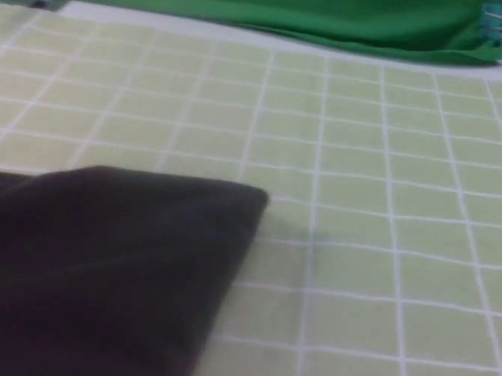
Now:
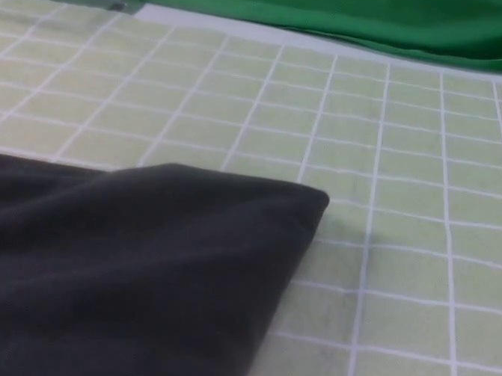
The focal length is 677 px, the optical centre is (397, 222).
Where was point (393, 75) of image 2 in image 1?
[332, 69]
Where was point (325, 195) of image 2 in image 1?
[265, 193]
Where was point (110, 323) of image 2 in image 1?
[38, 337]
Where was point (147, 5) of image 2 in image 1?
[71, 2]
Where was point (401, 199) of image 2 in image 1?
[344, 194]
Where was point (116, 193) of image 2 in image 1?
[41, 199]
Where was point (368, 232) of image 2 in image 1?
[311, 230]
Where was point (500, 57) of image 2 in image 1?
[439, 48]
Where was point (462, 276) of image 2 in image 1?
[409, 271]
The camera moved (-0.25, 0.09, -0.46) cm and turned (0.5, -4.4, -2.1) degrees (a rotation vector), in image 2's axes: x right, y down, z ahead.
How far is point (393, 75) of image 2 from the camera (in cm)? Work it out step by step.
In image 1: (332, 69)
Lens distortion: small
Corrected for the turn = (332, 69) rotated by (-0.5, 4.4, 2.1) degrees = (390, 74)
Disparity in x = 390 - 393 = -3 px, too small to triangulate
Depth ≈ 59.5 cm
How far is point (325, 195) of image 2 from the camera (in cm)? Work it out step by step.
In image 1: (265, 193)
Lens distortion: small
Corrected for the turn = (265, 193) rotated by (-0.5, 4.4, 2.1) degrees = (319, 195)
Disparity in x = 319 - 325 = -6 px, too small to triangulate
Depth ≈ 37.7 cm
